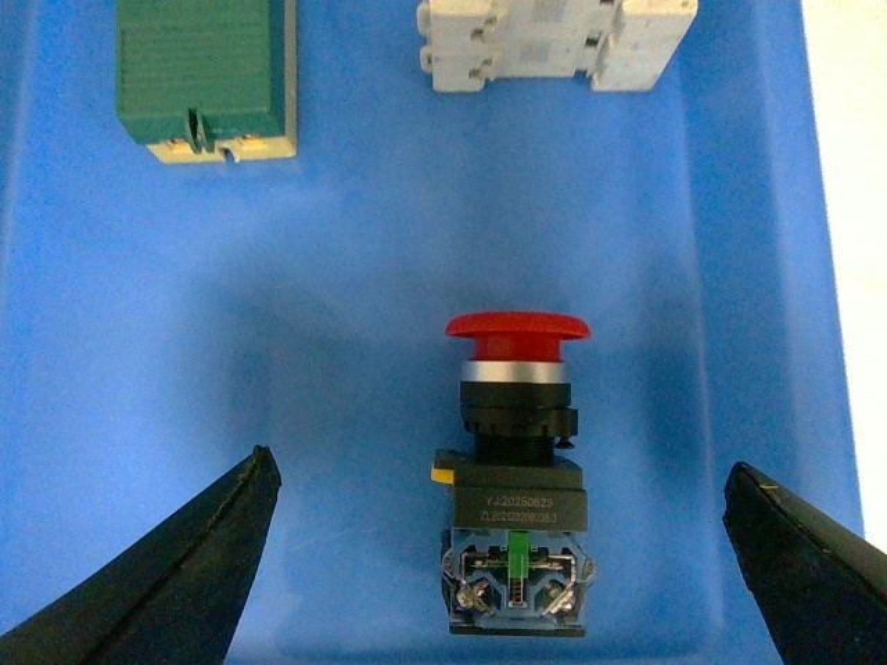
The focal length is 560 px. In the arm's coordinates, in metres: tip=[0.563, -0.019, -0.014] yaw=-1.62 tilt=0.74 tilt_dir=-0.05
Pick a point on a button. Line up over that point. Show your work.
Button: pixel (514, 486)
Going straight down, the gripper lands at: (478, 459)
Offset right in the image ≈ 0.009 m
Offset up in the image ≈ -0.007 m
Image right, in the arm's axes = (cos(yaw), sin(yaw)) = (cos(-1.62), sin(-1.62)) = (-0.049, -0.999)
Image up, in the arm's axes = (-sin(yaw), cos(yaw)) = (0.999, -0.049)
Move = offset right × image right + offset up × image up = 0.009 × (-0.049, -0.999) + (-0.007) × (0.999, -0.049) = (-0.007, -0.009) m
Goal = tip + move = (0.563, -0.019) + (-0.007, -0.009) = (0.556, -0.028) m
Length of the move = √((-0.007)² + (-0.009)²) = 0.011 m
Lined up before the move (within 0.02 m)? 0.011 < 0.02, so yes
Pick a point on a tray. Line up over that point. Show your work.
Tray: pixel (345, 345)
Going straight down, the gripper lands at: (478, 459)
Offset right in the image ≈ -0.038 m
Offset up in the image ≈ 0.034 m
Image right, in the arm's axes = (cos(yaw), sin(yaw)) = (cos(-1.62), sin(-1.62)) = (-0.049, -0.999)
Image up, in the arm's axes = (-sin(yaw), cos(yaw)) = (0.999, -0.049)
Move = offset right × image right + offset up × image up = -0.038 × (-0.049, -0.999) + 0.034 × (0.999, -0.049) = (0.036, 0.036) m
Goal = tip + move = (0.563, -0.019) + (0.036, 0.036) = (0.599, 0.017) m
Length of the move = √(0.036² + 0.036²) = 0.051 m
Lined up before the move (within 0.02 m)? 0.051 ≥ 0.02, so no
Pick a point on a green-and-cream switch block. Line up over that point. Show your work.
Green-and-cream switch block: pixel (207, 78)
Going straight down, the gripper lands at: (478, 459)
Offset right in the image ≈ -0.075 m
Offset up in the image ≈ 0.101 m
Image right, in the arm's axes = (cos(yaw), sin(yaw)) = (cos(-1.62), sin(-1.62)) = (-0.049, -0.999)
Image up, in the arm's axes = (-sin(yaw), cos(yaw)) = (0.999, -0.049)
Move = offset right × image right + offset up × image up = -0.075 × (-0.049, -0.999) + 0.101 × (0.999, -0.049) = (0.105, 0.070) m
Goal = tip + move = (0.563, -0.019) + (0.105, 0.070) = (0.668, 0.051) m
Length of the move = √(0.105² + 0.070²) = 0.126 m
Lined up before the move (within 0.02 m)? 0.126 ≥ 0.02, so no
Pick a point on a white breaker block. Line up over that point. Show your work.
White breaker block: pixel (555, 42)
Going straight down, the gripper lands at: (478, 459)
Offset right in the image ≈ 0.023 m
Offset up in the image ≈ 0.121 m
Image right, in the arm's axes = (cos(yaw), sin(yaw)) = (cos(-1.62), sin(-1.62)) = (-0.049, -0.999)
Image up, in the arm's axes = (-sin(yaw), cos(yaw)) = (0.999, -0.049)
Move = offset right × image right + offset up × image up = 0.023 × (-0.049, -0.999) + 0.121 × (0.999, -0.049) = (0.120, -0.029) m
Goal = tip + move = (0.563, -0.019) + (0.120, -0.029) = (0.683, -0.048) m
Length of the move = √(0.120² + (-0.029)²) = 0.123 m
Lined up before the move (within 0.02 m)? 0.123 ≥ 0.02, so no
